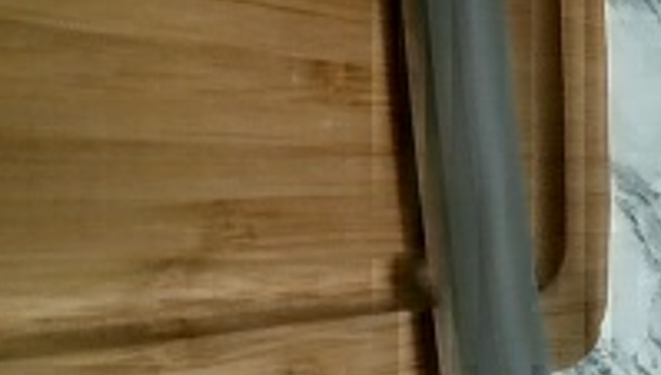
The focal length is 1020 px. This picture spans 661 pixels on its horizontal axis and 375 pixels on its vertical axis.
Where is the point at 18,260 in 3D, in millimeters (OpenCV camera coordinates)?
(-37, 9, 124)

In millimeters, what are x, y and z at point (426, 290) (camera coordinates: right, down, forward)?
(16, 17, 168)

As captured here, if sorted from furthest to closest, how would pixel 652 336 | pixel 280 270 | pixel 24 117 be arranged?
pixel 652 336
pixel 280 270
pixel 24 117

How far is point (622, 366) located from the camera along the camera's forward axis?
0.237 meters

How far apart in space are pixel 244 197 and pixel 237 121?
0.011m

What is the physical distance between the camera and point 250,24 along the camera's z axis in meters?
0.151

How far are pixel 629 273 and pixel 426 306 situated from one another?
0.313ft

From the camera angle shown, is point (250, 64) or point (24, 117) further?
point (250, 64)

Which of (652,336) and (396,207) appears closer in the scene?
(396,207)

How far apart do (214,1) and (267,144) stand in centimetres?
2.2

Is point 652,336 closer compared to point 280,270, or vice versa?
point 280,270

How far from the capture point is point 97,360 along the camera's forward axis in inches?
5.08

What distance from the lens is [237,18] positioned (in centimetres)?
14.9

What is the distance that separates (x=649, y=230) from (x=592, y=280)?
0.062m

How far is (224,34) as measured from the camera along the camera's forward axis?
147 mm

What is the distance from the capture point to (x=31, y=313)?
0.124 m

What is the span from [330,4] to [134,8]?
36 mm

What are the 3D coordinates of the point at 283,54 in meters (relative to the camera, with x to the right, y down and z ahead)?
(-0.007, -0.020, 0.154)

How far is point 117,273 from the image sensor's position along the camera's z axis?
132 millimetres

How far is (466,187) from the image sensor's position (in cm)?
15.8

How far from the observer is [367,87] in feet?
0.542

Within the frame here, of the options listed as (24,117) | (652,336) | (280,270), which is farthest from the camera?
(652,336)
